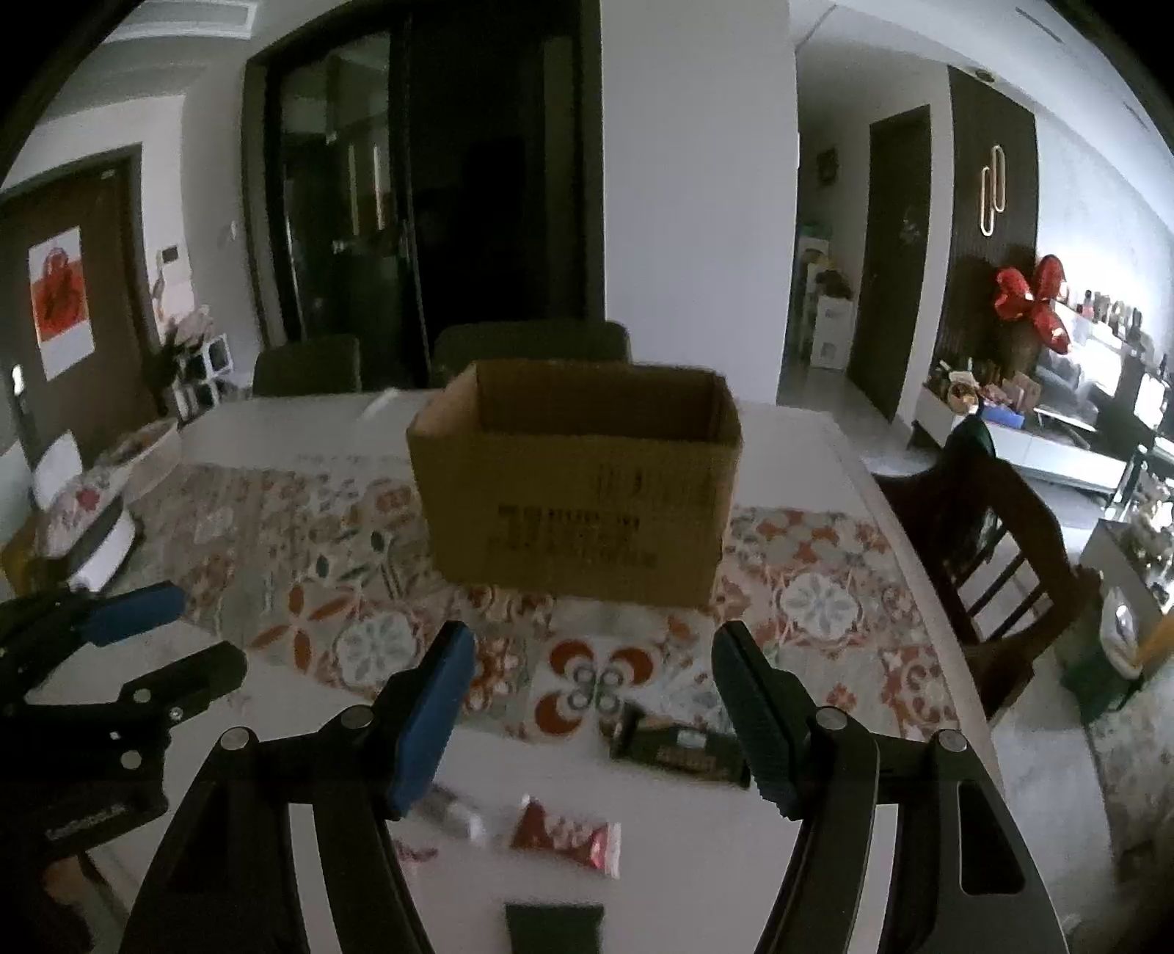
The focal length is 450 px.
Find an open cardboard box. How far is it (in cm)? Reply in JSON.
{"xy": [579, 484], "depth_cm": 29.5}
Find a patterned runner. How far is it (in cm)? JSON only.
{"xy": [315, 588], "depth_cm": 37.1}
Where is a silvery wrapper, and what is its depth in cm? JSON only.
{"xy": [452, 806], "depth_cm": 20.9}
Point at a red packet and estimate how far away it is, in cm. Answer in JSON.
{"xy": [569, 842], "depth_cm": 19.3}
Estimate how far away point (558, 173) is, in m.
1.197
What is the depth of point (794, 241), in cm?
112.5
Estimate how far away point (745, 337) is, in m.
1.338
